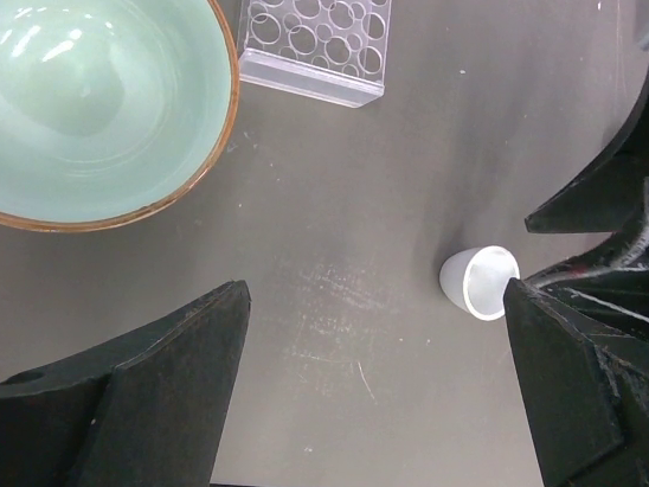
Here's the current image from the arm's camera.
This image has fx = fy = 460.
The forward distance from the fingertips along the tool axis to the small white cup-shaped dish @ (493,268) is 3.8 inches.
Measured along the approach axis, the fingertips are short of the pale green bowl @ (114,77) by 4.0 inches.
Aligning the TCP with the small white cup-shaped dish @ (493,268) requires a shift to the right.
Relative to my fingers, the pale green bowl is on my left.
